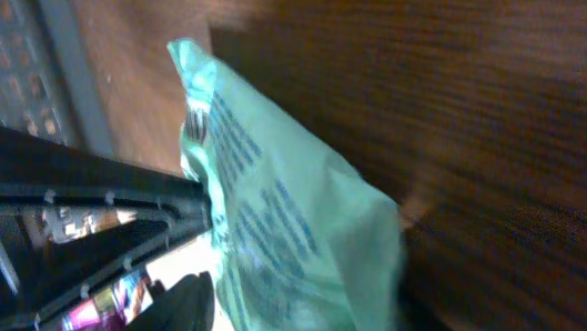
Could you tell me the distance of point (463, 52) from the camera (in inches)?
2.45

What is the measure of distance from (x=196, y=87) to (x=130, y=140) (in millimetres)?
240

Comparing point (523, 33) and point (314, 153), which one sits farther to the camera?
point (314, 153)

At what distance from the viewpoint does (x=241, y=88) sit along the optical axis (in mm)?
110

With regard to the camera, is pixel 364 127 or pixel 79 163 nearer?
pixel 364 127

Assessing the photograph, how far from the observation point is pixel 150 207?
115mm

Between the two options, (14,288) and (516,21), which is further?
(14,288)

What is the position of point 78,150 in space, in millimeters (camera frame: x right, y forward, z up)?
(-74, 121, 5)

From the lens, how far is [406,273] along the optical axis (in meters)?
0.091

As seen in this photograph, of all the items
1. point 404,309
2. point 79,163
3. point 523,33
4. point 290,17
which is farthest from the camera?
point 79,163

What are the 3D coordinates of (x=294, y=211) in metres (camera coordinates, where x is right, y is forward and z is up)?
(0.000, 0.083, -0.011)

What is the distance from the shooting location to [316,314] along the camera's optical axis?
80 millimetres

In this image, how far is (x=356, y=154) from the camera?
0.092m

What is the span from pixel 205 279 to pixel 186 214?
0.031 metres

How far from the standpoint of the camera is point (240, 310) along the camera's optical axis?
0.324 feet

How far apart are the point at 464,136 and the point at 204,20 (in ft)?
0.354

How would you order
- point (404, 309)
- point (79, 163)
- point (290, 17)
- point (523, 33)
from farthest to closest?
1. point (79, 163)
2. point (290, 17)
3. point (404, 309)
4. point (523, 33)

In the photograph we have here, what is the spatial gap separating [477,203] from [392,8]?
0.136ft

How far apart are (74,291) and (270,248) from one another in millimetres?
72

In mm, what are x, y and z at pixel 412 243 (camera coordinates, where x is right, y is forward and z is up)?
(28, 86, -19)

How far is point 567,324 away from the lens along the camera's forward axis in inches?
2.45

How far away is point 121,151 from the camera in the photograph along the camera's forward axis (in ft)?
1.296
